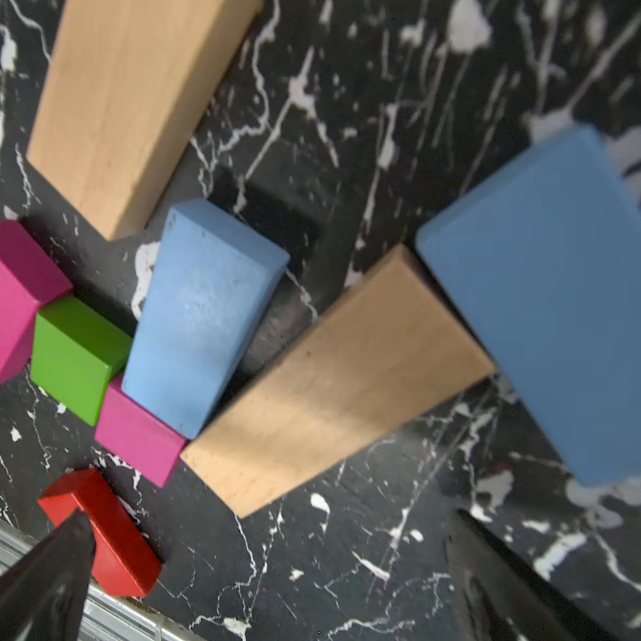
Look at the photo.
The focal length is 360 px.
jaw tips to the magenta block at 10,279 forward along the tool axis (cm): 4
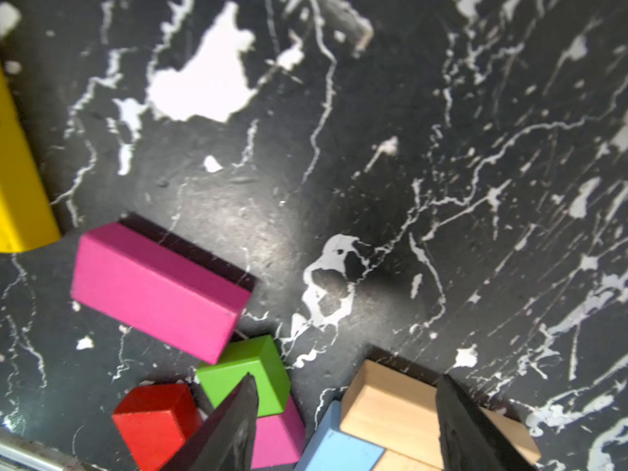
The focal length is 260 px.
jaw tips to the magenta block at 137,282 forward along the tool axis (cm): 2
